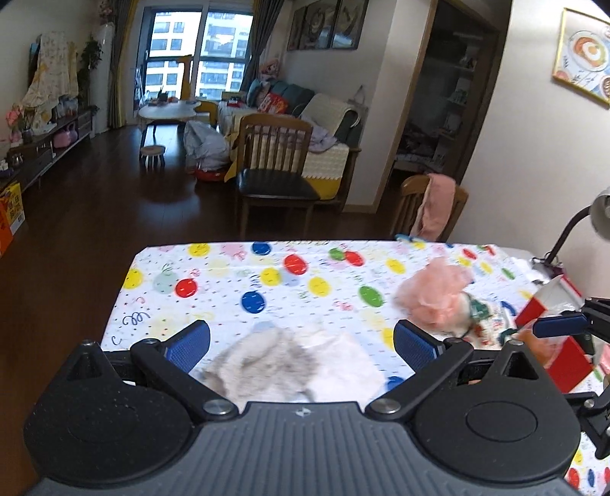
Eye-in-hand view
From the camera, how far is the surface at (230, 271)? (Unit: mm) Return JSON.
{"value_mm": 470}
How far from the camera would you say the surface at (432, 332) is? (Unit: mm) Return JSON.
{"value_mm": 438}
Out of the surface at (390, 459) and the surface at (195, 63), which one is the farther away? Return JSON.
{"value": "surface at (195, 63)"}
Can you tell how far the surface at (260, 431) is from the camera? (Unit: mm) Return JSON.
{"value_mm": 51}
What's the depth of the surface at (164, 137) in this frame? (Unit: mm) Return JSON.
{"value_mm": 3142}
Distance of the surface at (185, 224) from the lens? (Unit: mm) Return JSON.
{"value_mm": 1802}
